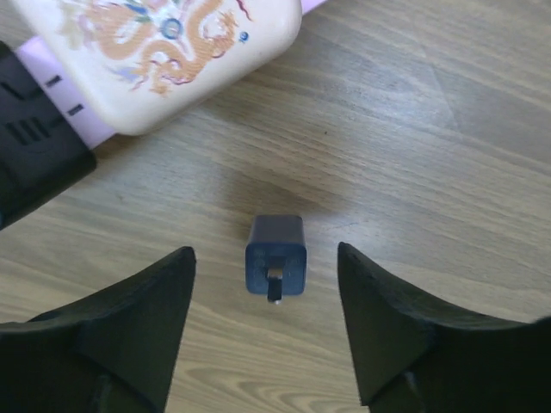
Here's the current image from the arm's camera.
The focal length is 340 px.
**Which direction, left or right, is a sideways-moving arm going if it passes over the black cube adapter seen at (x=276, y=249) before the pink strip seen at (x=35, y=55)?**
Left.

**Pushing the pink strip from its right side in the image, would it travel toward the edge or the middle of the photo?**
The edge.

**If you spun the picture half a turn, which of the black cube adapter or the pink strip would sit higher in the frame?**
The black cube adapter.

